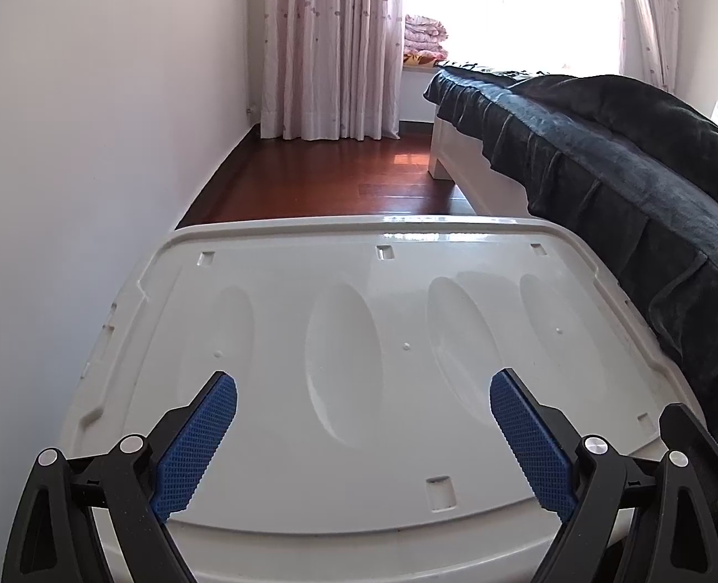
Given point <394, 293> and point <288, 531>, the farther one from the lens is point <394, 293>.
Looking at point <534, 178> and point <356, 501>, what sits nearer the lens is point <356, 501>.
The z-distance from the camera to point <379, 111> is 1.73 m.
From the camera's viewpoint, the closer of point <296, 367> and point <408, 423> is point <408, 423>.
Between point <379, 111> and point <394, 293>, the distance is 1.70 m.
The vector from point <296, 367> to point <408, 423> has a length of 0.11 m.
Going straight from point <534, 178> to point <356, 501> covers 0.64 m.
